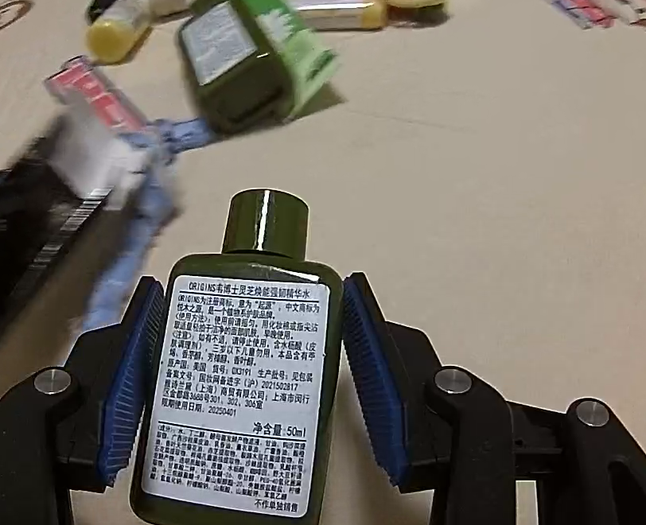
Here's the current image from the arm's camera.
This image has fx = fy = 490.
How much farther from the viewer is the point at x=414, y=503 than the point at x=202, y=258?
Roughly 3.4 cm.
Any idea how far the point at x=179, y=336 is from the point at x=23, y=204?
I'd say 9.8 cm.
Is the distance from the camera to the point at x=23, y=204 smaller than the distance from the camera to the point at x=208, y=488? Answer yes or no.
No
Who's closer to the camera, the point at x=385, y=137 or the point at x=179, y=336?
The point at x=179, y=336.
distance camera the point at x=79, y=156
Its depth is about 17.6 cm.
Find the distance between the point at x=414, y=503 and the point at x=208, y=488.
I get 8.0 cm.
